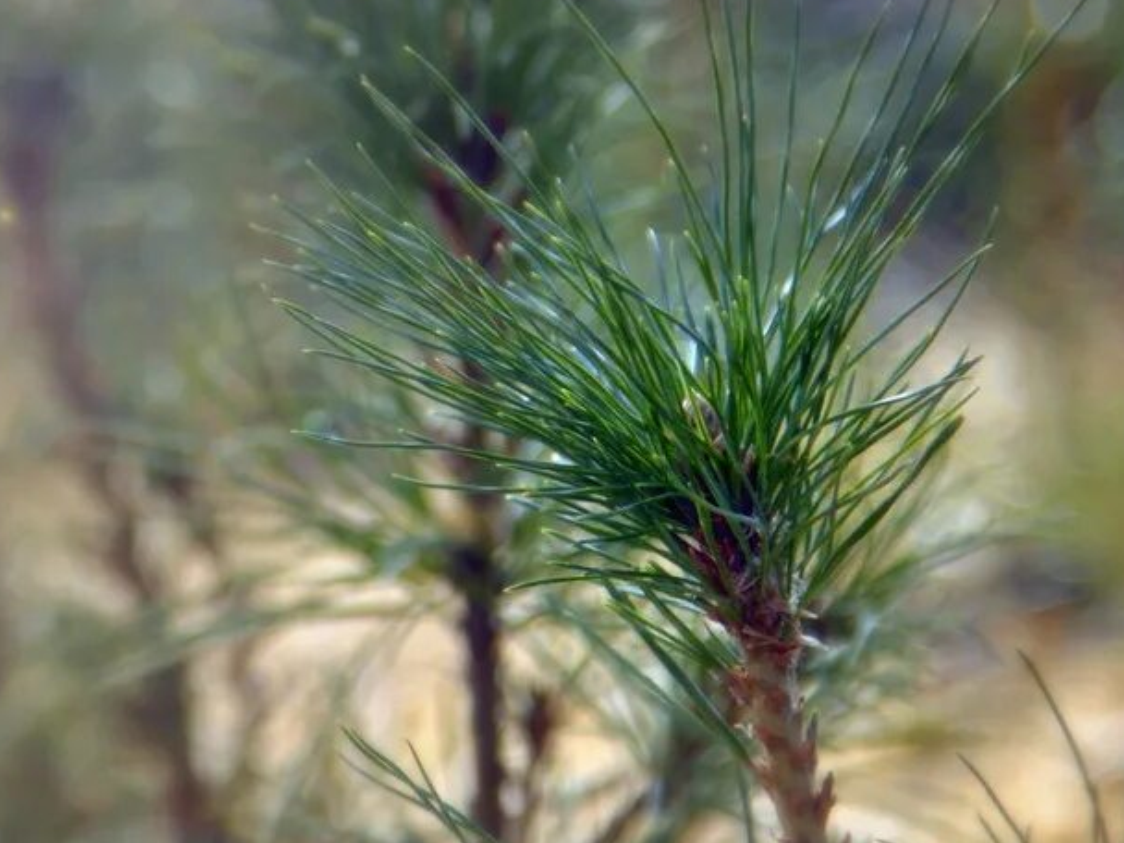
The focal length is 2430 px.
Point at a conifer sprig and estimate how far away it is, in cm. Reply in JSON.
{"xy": [701, 331], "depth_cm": 43.9}
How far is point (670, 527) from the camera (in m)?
0.427
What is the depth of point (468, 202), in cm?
51.6
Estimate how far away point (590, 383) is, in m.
0.422
